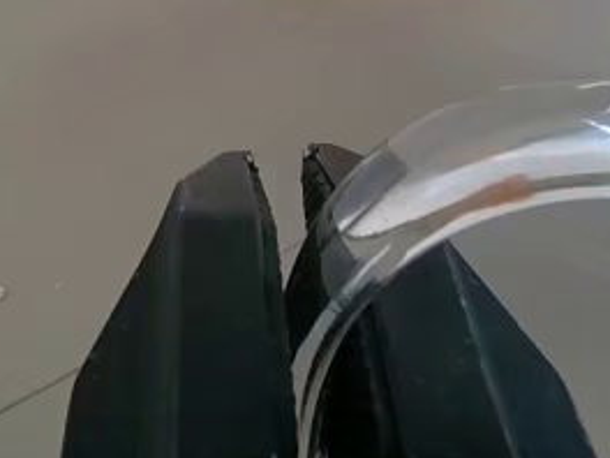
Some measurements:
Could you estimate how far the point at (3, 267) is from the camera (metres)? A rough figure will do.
The depth is 0.23 metres.

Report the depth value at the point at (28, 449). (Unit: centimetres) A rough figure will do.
About 18 centimetres from the camera.

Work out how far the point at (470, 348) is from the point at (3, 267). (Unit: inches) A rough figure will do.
Straight line: 7 inches.

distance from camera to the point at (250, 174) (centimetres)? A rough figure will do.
9 centimetres from the camera.

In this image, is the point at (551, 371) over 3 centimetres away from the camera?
Yes.

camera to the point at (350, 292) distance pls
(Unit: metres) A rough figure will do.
About 0.07 metres.

